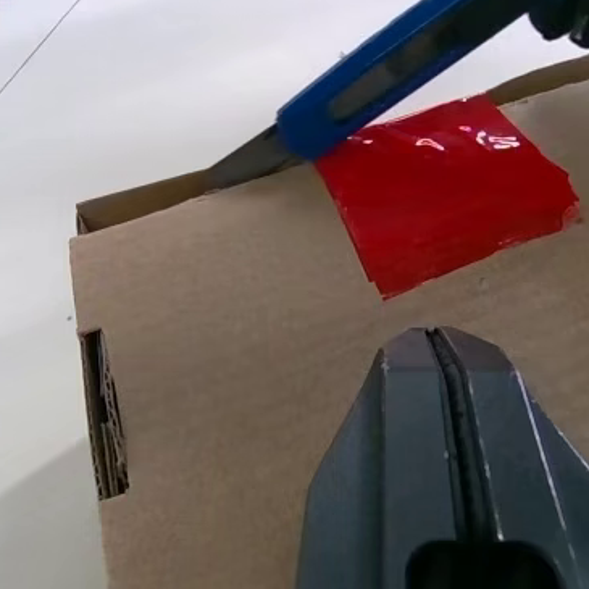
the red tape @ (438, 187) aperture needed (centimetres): 4.3
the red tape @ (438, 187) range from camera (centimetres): 12.6
